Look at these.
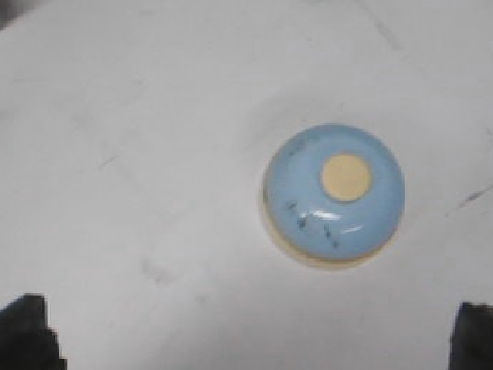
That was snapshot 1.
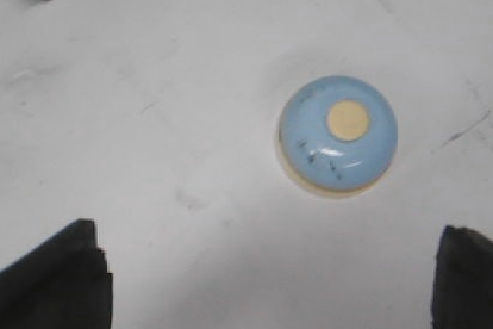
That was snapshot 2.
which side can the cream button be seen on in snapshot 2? right
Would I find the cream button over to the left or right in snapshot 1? right
